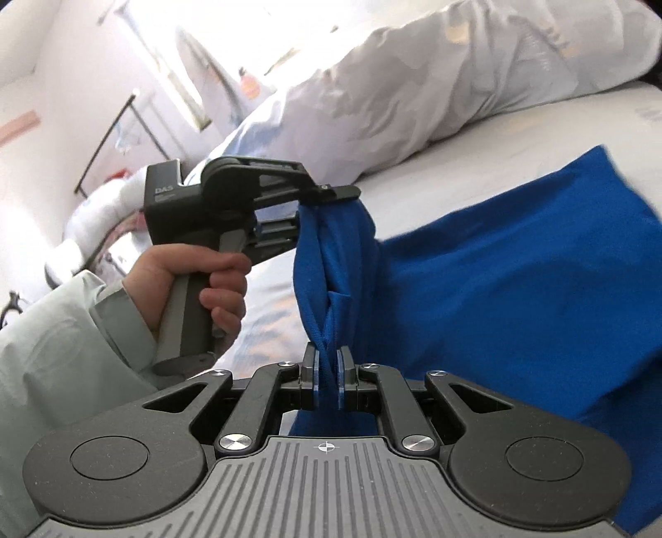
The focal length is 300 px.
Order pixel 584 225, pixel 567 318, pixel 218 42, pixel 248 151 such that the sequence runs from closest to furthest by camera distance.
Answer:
pixel 567 318
pixel 584 225
pixel 248 151
pixel 218 42

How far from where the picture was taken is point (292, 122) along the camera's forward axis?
70.5 cm

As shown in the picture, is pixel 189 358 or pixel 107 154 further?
pixel 107 154

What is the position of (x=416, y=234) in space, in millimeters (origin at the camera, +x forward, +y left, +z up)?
(339, -101, 51)

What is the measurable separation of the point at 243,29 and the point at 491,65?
121.2 cm

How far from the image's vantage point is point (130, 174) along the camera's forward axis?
5.364ft

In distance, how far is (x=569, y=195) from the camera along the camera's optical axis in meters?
0.252

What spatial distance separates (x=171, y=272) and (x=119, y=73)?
6.593 feet

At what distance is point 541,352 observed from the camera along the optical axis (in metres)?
0.170

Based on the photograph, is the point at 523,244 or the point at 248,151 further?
the point at 248,151

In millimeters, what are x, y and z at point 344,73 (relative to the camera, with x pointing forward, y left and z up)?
(636, -45, 494)

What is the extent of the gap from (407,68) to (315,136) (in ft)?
0.916

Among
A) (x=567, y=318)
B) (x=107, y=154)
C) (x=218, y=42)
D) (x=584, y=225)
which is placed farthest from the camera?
(x=107, y=154)

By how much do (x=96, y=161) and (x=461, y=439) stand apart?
236.4cm

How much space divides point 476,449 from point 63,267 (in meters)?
1.545

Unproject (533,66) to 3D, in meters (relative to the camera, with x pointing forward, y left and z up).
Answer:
(0.472, -0.477, 0.488)

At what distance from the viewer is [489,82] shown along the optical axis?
0.542 metres

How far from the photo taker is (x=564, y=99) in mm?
466

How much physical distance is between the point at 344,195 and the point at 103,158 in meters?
2.114

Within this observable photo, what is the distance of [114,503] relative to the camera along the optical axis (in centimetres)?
3.4

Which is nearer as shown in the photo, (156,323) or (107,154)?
(156,323)

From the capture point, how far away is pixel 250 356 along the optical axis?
0.382 meters

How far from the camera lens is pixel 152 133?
4.854 feet
